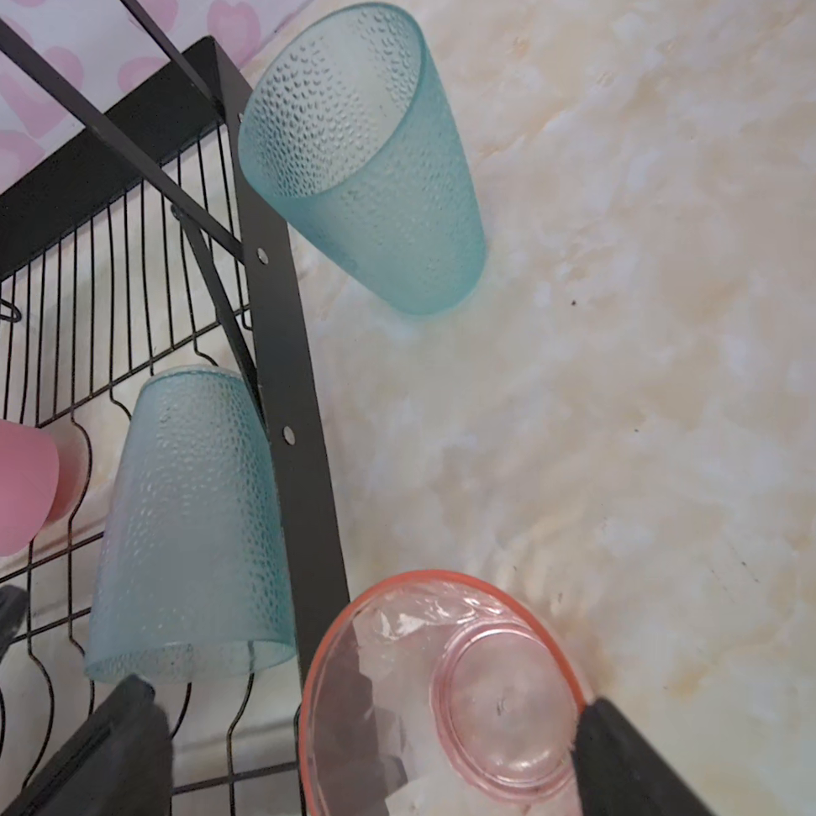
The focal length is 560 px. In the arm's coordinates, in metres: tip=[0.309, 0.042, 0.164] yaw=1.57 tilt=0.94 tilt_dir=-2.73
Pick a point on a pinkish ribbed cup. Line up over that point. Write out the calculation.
Pinkish ribbed cup: at (445, 738)
Spot straight below the gripper: (548, 684)
Offset right in the picture ≈ -0.043 m
Offset up in the picture ≈ -0.020 m
Picture right, in the arm's axes = (cos(yaw), sin(yaw)) = (cos(1.57), sin(1.57)) = (0.001, 1.000)
Picture up, in the arm's axes = (-sin(yaw), cos(yaw)) = (-1.000, 0.001)
Move = offset right × picture right + offset up × picture up = -0.043 × (0.001, 1.000) + (-0.020) × (-1.000, 0.001) = (0.020, -0.043) m
Goal = tip + move = (0.309, 0.042) + (0.020, -0.043) = (0.329, -0.001) m
Distance to move = √(0.020² + (-0.043)²) = 0.047 m
Lined up before moving (within 0.02 m)? 0.047 ≥ 0.02, so no
